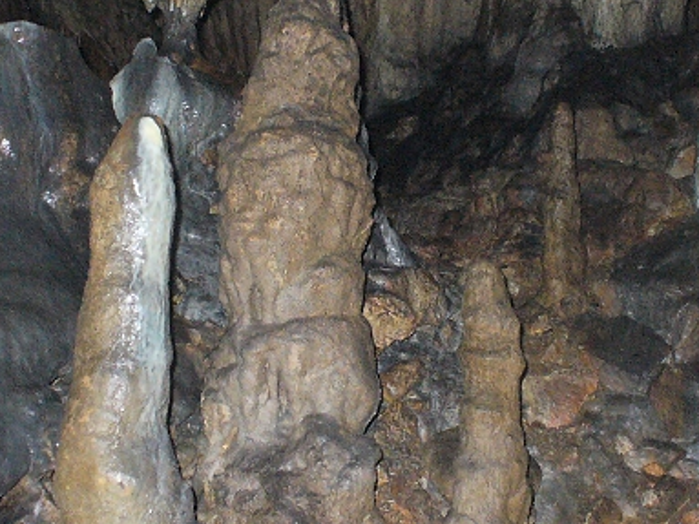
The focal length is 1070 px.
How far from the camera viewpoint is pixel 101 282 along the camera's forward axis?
19.5 ft

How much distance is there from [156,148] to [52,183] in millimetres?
3288

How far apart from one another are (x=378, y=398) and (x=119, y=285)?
2.62m

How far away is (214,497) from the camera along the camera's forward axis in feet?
24.3

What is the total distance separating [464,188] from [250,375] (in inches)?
214

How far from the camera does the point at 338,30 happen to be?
864 cm

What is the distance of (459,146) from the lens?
1345cm

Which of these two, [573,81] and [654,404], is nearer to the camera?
[654,404]

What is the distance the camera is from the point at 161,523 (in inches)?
237

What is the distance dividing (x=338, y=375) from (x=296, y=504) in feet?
3.35

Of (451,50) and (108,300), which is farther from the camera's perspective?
(451,50)

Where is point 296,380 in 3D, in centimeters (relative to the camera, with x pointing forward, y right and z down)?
(771, -37, 84)

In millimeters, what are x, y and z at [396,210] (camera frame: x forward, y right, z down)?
(12594, 559, -605)

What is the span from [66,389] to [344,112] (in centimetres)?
303

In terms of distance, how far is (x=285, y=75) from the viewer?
27.6ft

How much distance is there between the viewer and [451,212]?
12.3m

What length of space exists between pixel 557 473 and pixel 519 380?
1749 mm

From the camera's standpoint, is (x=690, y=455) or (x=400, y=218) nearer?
(x=690, y=455)

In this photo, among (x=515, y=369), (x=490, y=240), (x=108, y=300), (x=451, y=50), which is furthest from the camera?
(x=451, y=50)

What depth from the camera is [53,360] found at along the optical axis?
24.8 ft

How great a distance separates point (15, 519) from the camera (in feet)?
22.8

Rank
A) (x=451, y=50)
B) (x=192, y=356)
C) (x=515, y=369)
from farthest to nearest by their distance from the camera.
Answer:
(x=451, y=50)
(x=192, y=356)
(x=515, y=369)

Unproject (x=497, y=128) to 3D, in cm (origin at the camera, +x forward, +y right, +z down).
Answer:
(1352, 188, -169)
